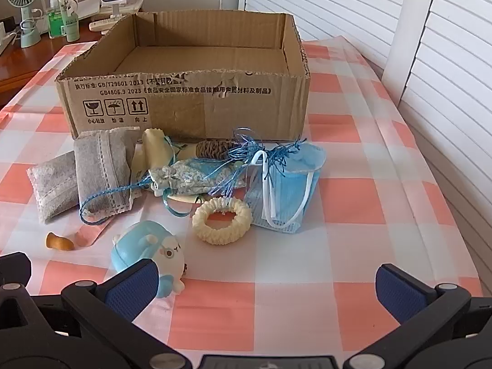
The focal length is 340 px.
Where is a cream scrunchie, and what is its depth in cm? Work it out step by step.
Pixel: (223, 236)
Edge pixels: (192, 221), (251, 221)
Size in the image = 251 − 192 = 59 px
Actual size ≈ 4.6 cm
Depth = focal length × actual size ÷ size in the image = 340 × 4.6 ÷ 59 = 26.5 cm
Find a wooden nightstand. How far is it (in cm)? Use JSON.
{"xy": [6, 74], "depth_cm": 55.9}
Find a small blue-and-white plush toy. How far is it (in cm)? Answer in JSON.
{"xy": [147, 240], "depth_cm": 19.9}
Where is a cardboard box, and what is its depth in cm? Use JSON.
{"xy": [192, 74], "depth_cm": 28.7}
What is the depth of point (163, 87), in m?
0.294
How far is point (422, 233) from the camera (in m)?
0.278
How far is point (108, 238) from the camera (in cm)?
24.9
